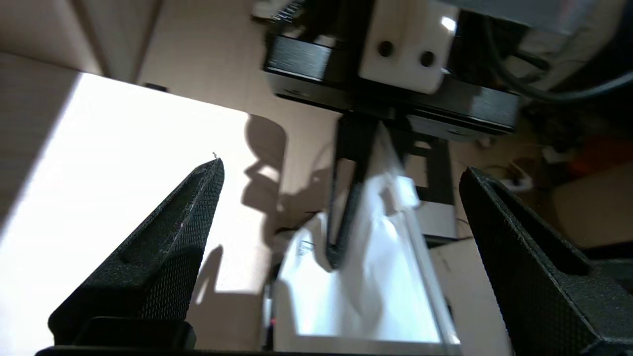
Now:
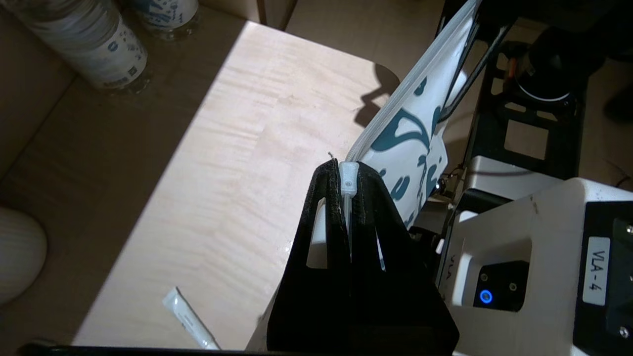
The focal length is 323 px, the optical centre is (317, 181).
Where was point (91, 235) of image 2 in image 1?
out of view
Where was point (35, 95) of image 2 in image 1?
out of view
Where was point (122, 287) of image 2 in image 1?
out of view
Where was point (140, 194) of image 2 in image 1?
out of view
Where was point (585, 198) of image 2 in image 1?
hidden
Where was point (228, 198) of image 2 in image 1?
hidden
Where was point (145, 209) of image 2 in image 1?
out of view
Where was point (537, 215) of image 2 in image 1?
[449, 272]
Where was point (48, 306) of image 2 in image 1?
out of view
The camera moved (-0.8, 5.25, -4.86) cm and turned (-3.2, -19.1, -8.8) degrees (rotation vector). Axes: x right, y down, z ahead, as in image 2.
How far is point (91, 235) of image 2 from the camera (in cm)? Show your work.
Match in image 1: out of view, so can't triangulate
Estimated depth ≈ 32.0 cm
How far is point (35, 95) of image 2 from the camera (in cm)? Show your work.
Match in image 1: out of view, so can't triangulate
Estimated depth ≈ 33.4 cm
